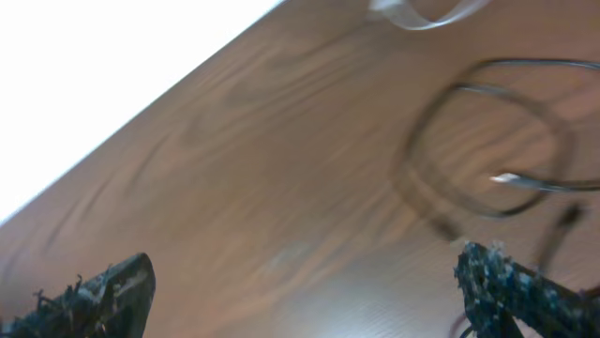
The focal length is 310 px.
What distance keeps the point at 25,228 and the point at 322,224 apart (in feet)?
1.801

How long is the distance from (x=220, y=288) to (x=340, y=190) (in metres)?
0.212

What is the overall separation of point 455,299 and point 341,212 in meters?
0.152

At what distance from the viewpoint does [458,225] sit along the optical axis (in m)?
0.332

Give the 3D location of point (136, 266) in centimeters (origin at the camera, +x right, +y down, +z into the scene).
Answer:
(-4.6, 2.8, 8.6)

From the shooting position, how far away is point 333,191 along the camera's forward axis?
1.245 ft

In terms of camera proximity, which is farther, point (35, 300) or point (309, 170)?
point (35, 300)

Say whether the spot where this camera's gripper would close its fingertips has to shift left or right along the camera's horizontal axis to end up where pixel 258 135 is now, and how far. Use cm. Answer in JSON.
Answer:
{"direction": "left", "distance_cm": 5.3}

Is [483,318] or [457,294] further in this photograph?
[457,294]

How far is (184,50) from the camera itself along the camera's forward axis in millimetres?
425

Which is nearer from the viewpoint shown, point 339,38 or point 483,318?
point 483,318

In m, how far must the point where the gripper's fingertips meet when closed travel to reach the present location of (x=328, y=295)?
0.301

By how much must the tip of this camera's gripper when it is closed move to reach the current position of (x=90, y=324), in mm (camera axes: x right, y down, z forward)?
(-47, 1, -26)

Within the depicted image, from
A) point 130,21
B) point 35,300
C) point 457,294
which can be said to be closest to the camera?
point 457,294

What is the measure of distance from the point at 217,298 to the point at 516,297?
0.406 m

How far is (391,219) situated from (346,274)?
8.5 cm

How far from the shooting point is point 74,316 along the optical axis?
2.50 inches

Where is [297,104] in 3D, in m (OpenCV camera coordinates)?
(0.001, -0.084, 0.406)

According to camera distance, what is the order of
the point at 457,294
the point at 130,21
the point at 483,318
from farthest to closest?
the point at 130,21 → the point at 457,294 → the point at 483,318

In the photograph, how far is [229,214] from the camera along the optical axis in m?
0.421

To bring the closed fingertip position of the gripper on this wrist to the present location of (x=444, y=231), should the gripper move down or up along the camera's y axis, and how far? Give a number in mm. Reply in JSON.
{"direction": "down", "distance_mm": 36}

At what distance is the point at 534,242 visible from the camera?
0.309 meters

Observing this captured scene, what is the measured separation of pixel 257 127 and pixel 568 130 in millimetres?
353

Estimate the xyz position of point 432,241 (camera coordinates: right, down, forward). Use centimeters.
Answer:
(15.2, 8.3, 33.9)

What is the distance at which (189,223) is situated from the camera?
439 mm

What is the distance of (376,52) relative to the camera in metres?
0.381

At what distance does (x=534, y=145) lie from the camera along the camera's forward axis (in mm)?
318
